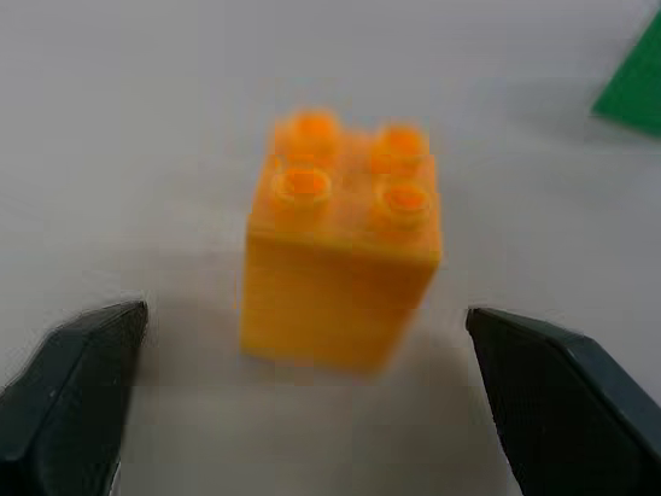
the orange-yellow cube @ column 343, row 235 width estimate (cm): 3.2
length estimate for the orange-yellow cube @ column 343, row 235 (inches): 1.9
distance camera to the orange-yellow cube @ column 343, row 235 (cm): 7.9
